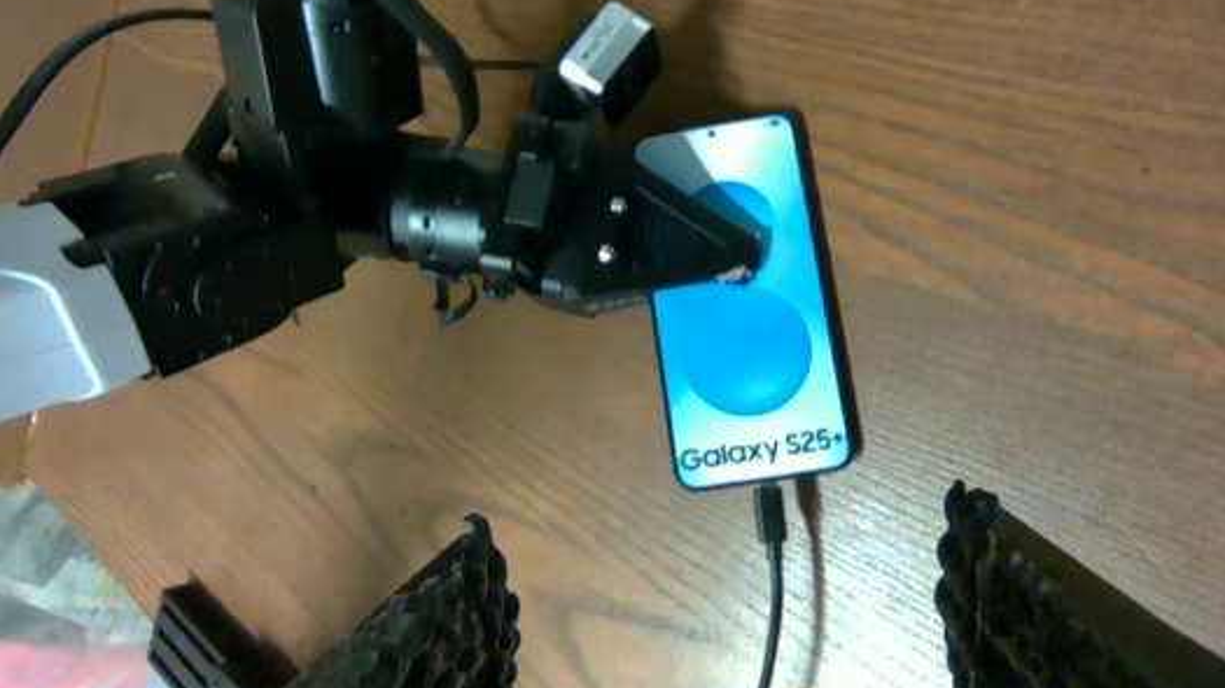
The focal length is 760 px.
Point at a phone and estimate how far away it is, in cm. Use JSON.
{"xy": [750, 350], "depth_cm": 32.9}
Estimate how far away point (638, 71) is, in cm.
34.5
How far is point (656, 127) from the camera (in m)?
0.381
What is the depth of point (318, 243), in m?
0.296
